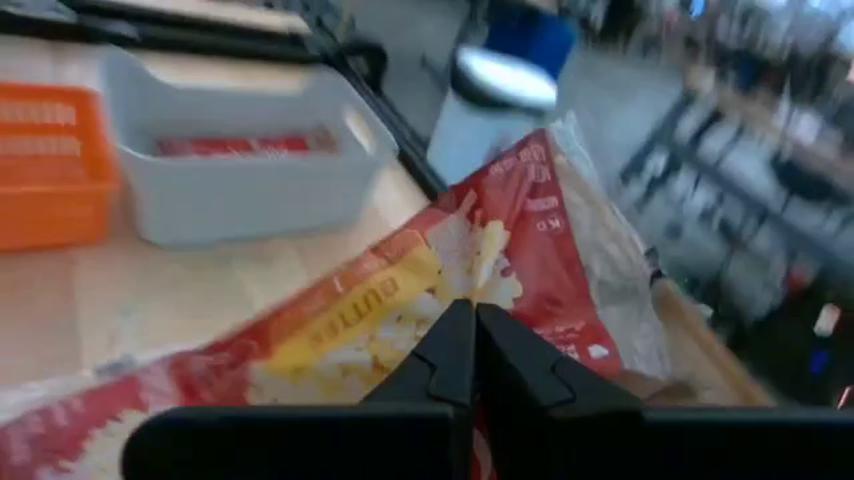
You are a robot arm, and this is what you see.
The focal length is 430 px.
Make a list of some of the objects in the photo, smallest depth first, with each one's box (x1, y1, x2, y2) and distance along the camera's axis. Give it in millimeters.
red snack package: [0, 131, 623, 480], 122 mm
gray plastic basket: [101, 48, 396, 245], 278 mm
orange plastic basket: [0, 83, 117, 249], 306 mm
red snack package: [157, 127, 336, 159], 433 mm
white trash bin: [427, 45, 556, 185], 1559 mm

